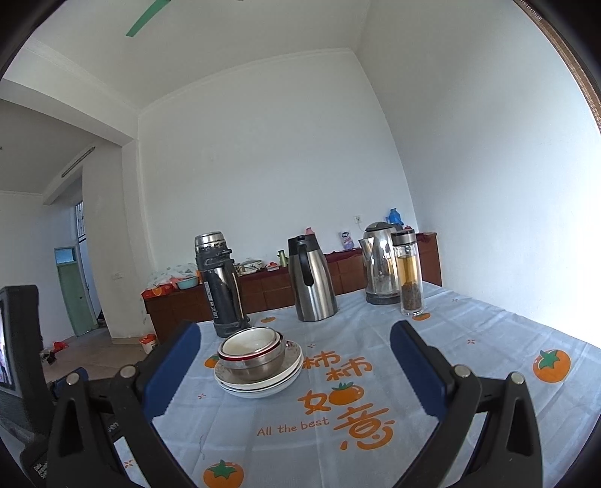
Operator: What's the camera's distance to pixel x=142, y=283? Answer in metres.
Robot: ~2.812 m
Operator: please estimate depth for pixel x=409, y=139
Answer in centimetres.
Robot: ~222.4 cm
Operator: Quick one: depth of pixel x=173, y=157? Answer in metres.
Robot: ~2.729 m
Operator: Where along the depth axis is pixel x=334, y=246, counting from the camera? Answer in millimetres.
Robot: ~2736 mm
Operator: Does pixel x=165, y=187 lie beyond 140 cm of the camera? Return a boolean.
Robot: true
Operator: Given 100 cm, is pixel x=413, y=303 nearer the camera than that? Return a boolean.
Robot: true
